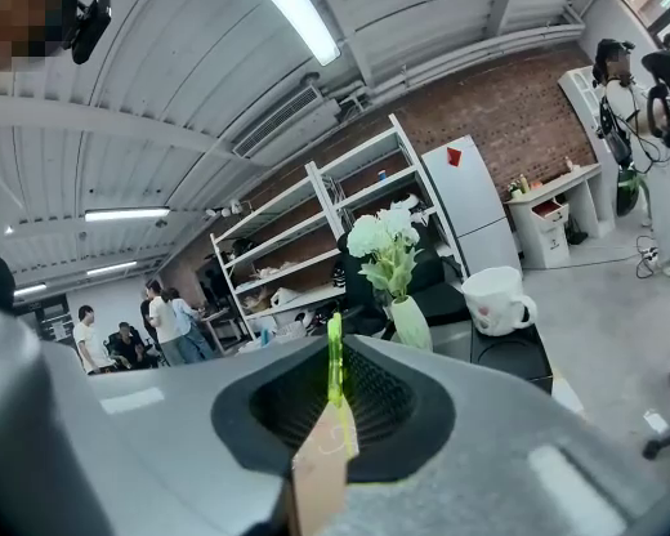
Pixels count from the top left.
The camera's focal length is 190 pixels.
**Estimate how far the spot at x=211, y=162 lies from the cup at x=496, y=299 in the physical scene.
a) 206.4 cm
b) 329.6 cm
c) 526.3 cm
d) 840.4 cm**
b

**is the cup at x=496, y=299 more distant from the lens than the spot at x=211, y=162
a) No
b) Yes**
a

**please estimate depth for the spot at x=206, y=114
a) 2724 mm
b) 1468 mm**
b

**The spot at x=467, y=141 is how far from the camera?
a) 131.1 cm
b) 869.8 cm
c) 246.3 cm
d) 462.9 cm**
a

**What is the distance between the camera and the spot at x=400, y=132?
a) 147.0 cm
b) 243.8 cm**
a

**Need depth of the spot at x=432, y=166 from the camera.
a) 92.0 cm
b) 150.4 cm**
b

